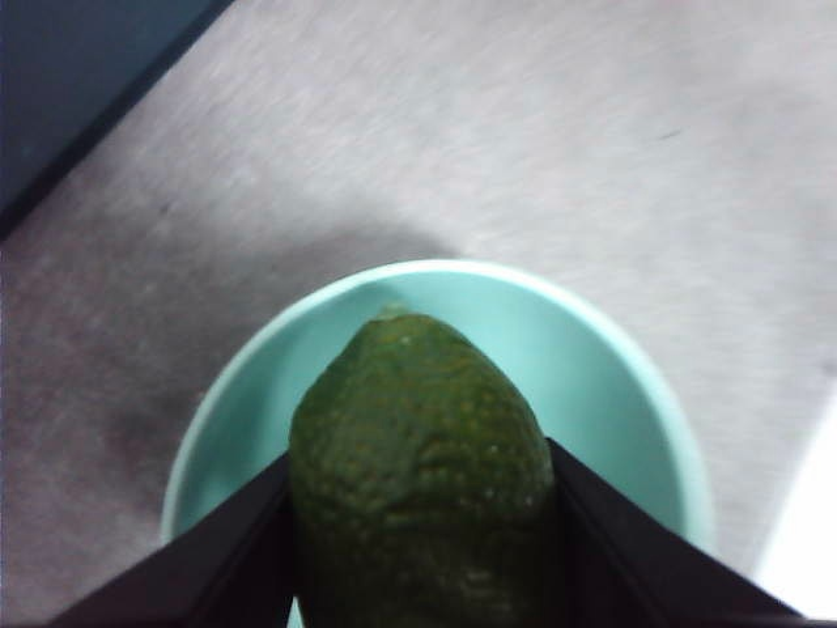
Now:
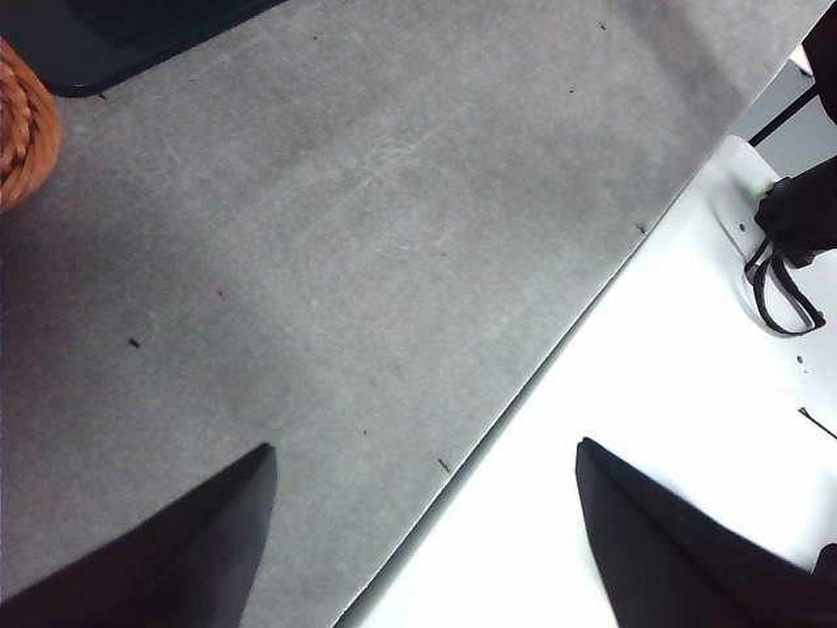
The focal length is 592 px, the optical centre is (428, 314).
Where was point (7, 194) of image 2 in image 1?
out of view
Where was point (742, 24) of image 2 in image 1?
out of view
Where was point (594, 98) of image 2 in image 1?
[723, 132]
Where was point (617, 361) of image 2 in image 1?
out of view
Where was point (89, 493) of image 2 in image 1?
out of view
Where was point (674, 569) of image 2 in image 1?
on the gripper
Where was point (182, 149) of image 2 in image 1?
out of view
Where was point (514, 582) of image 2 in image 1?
out of view
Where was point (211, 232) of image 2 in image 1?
out of view
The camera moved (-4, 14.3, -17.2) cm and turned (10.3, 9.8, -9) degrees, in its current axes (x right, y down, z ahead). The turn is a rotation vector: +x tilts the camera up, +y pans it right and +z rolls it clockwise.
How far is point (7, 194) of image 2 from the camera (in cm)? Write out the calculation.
In image 1: out of view, so can't triangulate
Estimated depth ≈ 20.5 cm
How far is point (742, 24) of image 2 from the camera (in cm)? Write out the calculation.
In image 1: out of view, so can't triangulate
Estimated depth ≈ 52.7 cm
